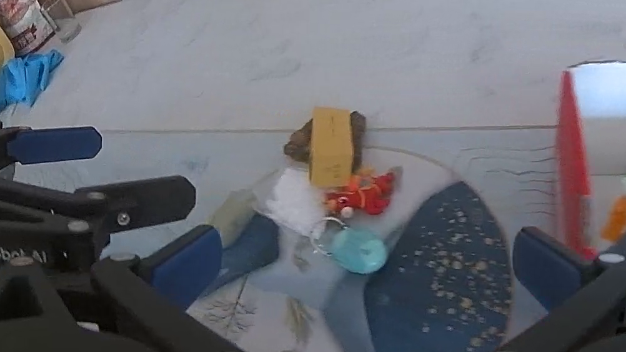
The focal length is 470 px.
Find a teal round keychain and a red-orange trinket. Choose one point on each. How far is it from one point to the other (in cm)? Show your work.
Teal round keychain: pixel (357, 252), depth ~ 31.3 cm
Red-orange trinket: pixel (364, 192), depth ~ 35.3 cm
Offset in the image plane ~ 3.6 cm
Depth offset = 35.3 - 31.3 = 4.0 cm
Straight-line distance = sqrt(offset in the image plane**2 + depth offset**2) = sqrt(3.6**2 + 4.0**2) = 5.4 cm
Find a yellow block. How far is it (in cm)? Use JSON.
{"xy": [330, 154], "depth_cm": 34.4}
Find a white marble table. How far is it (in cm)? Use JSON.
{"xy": [412, 22], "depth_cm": 50.8}
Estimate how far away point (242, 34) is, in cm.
56.9
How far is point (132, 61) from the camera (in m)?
0.60
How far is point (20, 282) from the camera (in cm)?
6.7
